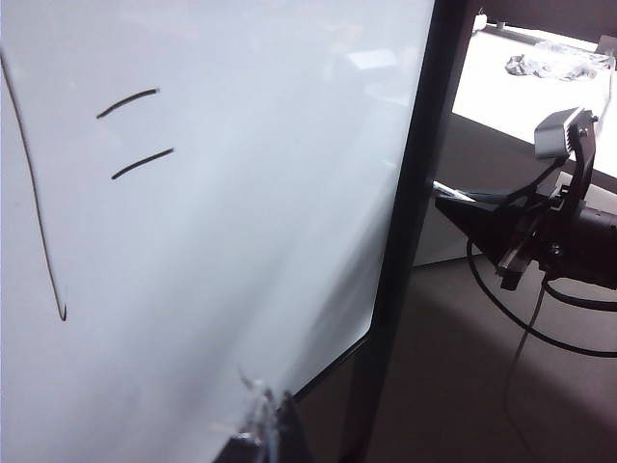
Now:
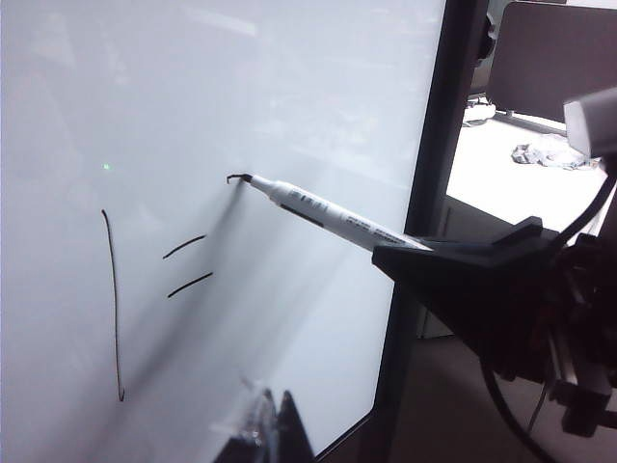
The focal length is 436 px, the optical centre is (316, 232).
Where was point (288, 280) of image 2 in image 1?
[275, 170]
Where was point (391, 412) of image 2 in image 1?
[389, 332]
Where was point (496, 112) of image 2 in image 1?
[487, 24]
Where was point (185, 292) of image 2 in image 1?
[136, 174]
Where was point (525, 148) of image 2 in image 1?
[520, 59]
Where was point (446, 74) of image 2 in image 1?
out of view
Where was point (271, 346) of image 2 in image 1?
[256, 255]
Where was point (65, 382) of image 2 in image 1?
out of view
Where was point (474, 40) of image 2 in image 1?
out of view
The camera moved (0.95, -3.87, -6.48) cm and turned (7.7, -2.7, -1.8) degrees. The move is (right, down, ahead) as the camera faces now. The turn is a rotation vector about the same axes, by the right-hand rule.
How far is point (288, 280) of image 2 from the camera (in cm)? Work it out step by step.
In image 1: (275, 170)
Lens distortion: small
Corrected for the turn = (275, 170) rotated by (-7.7, 2.7, 1.8) degrees = (297, 228)
Parallax in y = 228 - 280 = -52 px
Pixels from centre = 228 - 232 = -4 px
Depth = (focal length * move down - pixels from centre * move ahead) / parallax = (436 * (-3.87) - (-4) * (-6.48)) / (-52) = (-1687.32 - 25.92) / (-52) = -1713.24 / (-52) = 32.9 cm
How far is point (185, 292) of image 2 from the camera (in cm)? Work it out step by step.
In image 1: (136, 174)
Lens distortion: small
Corrected for the turn = (136, 174) rotated by (-7.7, 2.7, 1.8) degrees = (162, 228)
Parallax in y = 228 - 292 = -64 px
Pixels from centre = 228 - 232 = -4 px
Depth = (focal length * move down - pixels from centre * move ahead) / parallax = (436 * (-3.87) - (-4) * (-6.48)) / (-64) = (-1687.32 - 25.92) / (-64) = -1713.24 / (-64) = 26.8 cm
